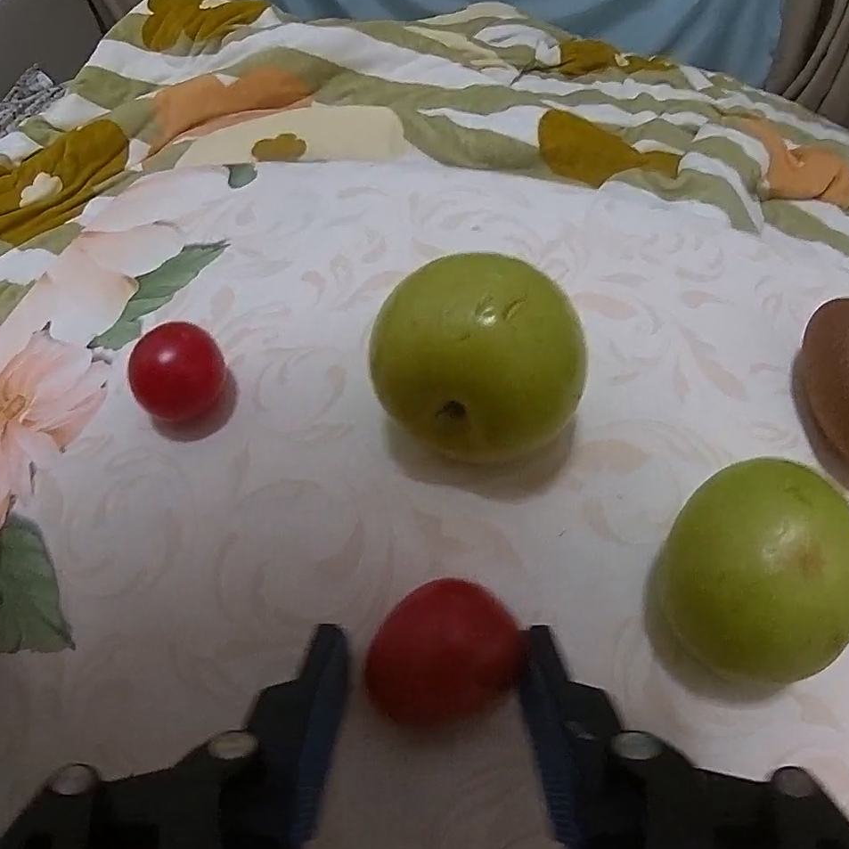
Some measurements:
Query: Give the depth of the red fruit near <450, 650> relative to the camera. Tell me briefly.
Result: The camera is 106 millimeters from the red fruit near <450, 650>.
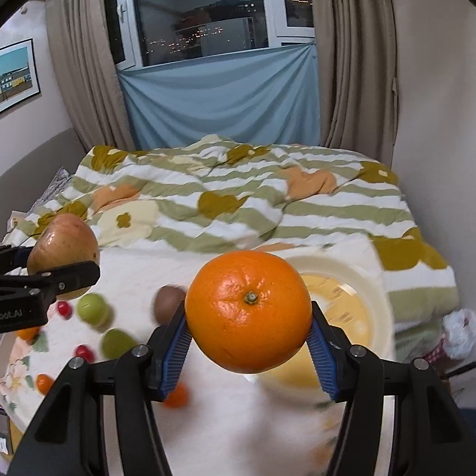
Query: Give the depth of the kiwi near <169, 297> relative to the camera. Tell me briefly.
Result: The camera is 278 millimeters from the kiwi near <169, 297>.
